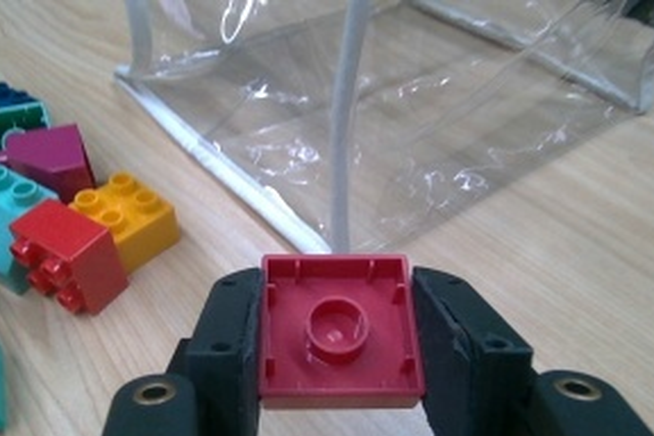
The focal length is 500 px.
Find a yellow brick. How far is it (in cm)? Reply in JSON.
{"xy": [126, 214], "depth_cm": 19.4}
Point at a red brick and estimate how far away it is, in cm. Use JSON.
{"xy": [337, 330], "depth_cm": 9.7}
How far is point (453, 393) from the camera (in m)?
0.08
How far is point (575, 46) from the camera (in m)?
0.35
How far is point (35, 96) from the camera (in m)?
0.28
